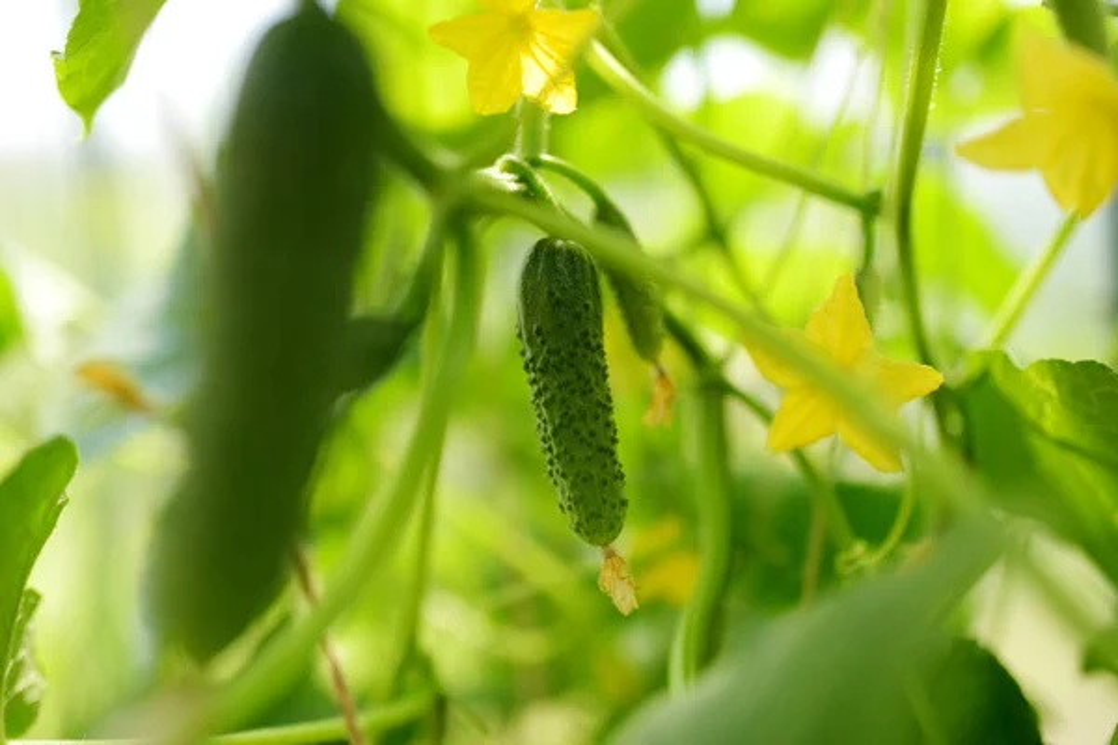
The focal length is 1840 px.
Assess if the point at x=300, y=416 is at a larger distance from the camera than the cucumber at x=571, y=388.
no
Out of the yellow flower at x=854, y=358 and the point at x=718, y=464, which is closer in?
yellow flower at x=854, y=358
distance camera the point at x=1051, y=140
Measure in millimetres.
417
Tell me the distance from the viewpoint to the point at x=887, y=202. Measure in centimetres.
52.3
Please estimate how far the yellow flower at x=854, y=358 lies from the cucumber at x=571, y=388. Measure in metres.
0.074
